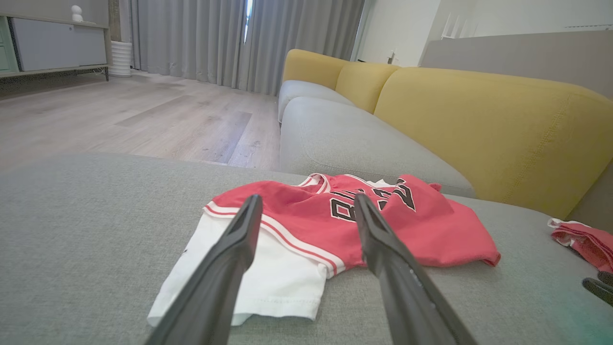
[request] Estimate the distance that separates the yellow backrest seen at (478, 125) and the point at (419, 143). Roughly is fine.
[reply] ~0.3 meters
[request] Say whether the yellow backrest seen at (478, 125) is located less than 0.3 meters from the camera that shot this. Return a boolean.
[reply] False
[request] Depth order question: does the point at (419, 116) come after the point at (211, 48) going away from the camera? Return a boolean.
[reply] False
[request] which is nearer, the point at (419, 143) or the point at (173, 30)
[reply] I'd say the point at (419, 143).
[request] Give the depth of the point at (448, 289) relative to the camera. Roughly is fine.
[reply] 0.2 meters, roughly.
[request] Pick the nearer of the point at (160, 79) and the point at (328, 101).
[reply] The nearer one is the point at (328, 101).
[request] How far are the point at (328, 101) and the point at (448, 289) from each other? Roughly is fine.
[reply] About 1.4 meters, straight-line.
